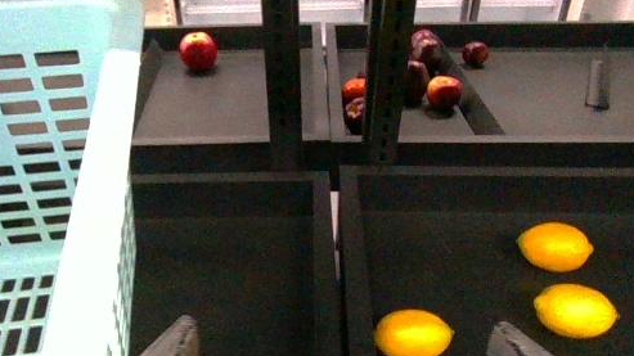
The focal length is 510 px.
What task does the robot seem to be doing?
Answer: Picking or sorting fruit
Estimate the left/right move needed to align the gripper with the basket at (5, 231). Give it in cm.
Answer: left: 23.1 cm
By how much should the gripper move forward to bring its tips level with the basket at (5, 231) in cm?
Answer: 25.4 cm
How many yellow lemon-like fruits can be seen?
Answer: There are three yellow lemon-like fruits.
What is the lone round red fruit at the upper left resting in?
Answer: It is resting in a dark tray.
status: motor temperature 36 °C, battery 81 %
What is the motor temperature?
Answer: The motor temperature is 36 °C.
